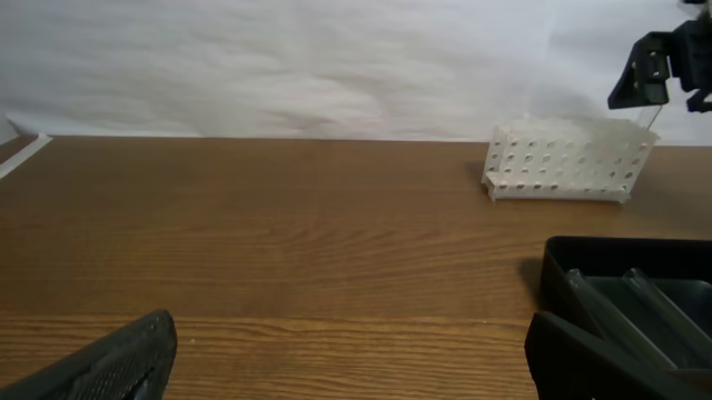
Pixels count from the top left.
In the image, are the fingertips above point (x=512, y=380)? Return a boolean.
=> True
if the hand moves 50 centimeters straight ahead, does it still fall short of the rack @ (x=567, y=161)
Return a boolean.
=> False
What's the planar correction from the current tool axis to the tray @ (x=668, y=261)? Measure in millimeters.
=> 284 millimeters to the right, 125 millimeters down
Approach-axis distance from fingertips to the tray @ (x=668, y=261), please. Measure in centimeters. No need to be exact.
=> 22 centimeters
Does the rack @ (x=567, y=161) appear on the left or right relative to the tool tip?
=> Right
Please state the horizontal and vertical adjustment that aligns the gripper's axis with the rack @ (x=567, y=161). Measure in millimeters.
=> 248 millimeters to the right, 80 millimeters down
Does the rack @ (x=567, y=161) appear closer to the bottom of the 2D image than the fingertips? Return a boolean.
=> False
